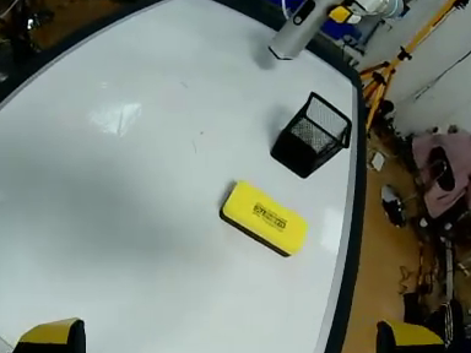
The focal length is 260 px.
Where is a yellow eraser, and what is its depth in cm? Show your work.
Pixel: (250, 210)
Endpoints: (228, 196), (302, 242)
Span in the image = √((302 − 228)² + (242 − 196)²) = 87 px
Actual span ≈ 10.9 cm
Depth = focal length × actual span ÷ span in the image = 260 × 10.9 ÷ 87 = 32.6 cm
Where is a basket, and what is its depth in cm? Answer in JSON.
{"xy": [315, 134], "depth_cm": 31.8}
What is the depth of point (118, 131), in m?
0.311
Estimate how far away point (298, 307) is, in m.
0.308
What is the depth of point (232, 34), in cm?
50.9
